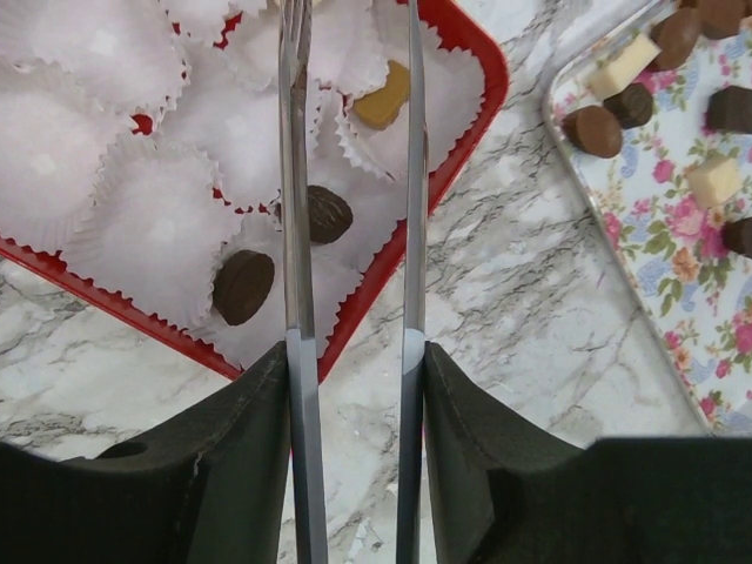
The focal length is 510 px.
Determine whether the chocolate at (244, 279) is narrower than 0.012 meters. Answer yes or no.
no
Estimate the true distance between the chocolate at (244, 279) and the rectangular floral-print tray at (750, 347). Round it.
My estimate is 0.36 meters.
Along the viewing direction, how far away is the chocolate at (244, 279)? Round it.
The depth is 0.24 meters.
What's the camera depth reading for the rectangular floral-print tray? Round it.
That's 0.37 meters.
